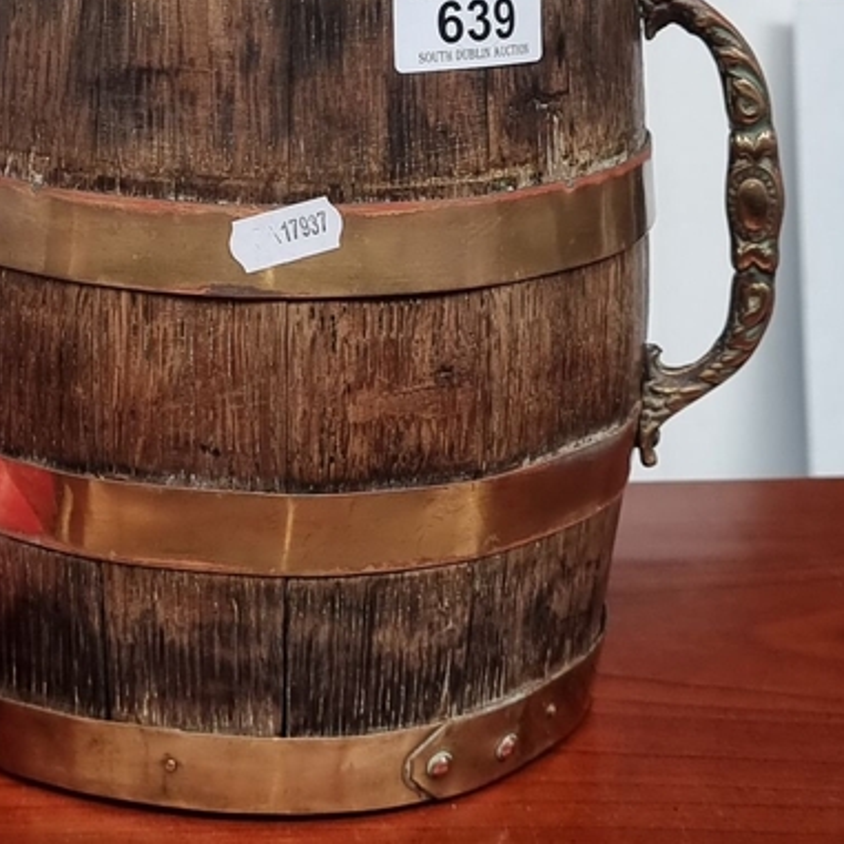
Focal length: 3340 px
[INFO] range the ornate brass handle at (738, 202) to the tarnished copper band at (204, 233): 19.1 centimetres
